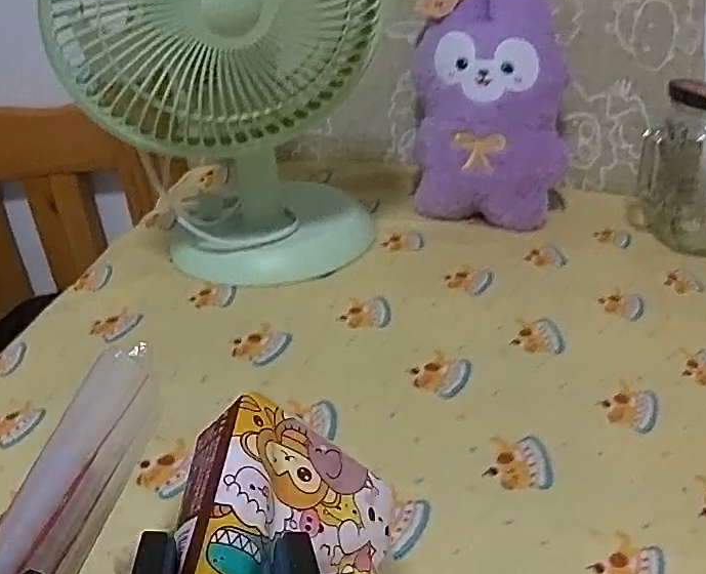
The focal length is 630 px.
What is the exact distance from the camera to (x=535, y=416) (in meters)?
0.339

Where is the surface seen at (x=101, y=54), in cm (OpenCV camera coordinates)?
(-14.3, -14.6, 34.3)

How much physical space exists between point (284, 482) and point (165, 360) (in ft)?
0.937

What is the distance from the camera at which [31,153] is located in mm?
715

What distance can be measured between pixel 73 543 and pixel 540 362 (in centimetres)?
30.8

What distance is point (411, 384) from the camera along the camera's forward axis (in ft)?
1.206

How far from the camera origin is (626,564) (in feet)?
0.824

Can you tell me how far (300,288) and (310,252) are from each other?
0.118 feet

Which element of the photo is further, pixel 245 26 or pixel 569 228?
pixel 569 228

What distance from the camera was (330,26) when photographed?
383 mm

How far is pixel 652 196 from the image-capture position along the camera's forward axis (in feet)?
1.738

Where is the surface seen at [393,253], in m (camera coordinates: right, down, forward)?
(0.034, -0.027, 0.515)

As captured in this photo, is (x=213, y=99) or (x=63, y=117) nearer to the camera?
(x=213, y=99)

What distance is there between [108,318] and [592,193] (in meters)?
0.480

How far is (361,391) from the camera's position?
36.3 centimetres

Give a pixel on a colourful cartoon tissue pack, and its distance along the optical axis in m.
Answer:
[288,511], 0.127 m

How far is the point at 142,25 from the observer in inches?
13.30

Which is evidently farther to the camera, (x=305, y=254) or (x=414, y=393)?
(x=305, y=254)
